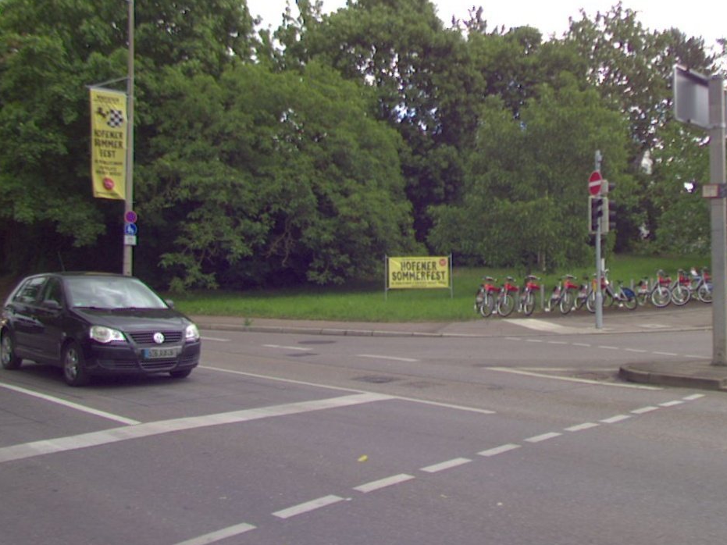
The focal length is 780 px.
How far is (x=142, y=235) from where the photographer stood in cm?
3114

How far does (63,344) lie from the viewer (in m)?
10.3

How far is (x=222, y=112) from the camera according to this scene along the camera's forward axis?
2872cm

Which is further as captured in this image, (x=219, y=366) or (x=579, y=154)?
(x=579, y=154)

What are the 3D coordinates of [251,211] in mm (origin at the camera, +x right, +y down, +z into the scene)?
(-3996, -2142, 28207)

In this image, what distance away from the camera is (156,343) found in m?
10.2

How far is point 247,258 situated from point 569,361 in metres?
23.3

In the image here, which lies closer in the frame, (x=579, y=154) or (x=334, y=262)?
(x=579, y=154)

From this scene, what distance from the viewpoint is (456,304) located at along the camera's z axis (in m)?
23.2

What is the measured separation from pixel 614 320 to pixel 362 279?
56.5 feet

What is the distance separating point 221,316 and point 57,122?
1101 cm

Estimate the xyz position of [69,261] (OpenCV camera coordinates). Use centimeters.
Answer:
(-1426, -52, 3893)

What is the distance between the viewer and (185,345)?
10.3m

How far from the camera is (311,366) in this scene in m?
12.5

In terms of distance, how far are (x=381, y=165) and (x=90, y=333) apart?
73.5 ft

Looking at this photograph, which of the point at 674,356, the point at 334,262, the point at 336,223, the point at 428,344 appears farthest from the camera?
the point at 334,262

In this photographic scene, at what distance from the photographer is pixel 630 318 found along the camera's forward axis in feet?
66.8

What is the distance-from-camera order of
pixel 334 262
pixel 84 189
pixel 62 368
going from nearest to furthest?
pixel 62 368 < pixel 84 189 < pixel 334 262

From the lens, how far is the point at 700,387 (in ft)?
32.8

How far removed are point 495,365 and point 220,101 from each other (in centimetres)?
2124

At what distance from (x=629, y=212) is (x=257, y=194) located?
24123 mm

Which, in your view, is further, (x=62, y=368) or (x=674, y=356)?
(x=674, y=356)

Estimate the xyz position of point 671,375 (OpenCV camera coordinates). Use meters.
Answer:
(4.19, 1.37, 10.39)
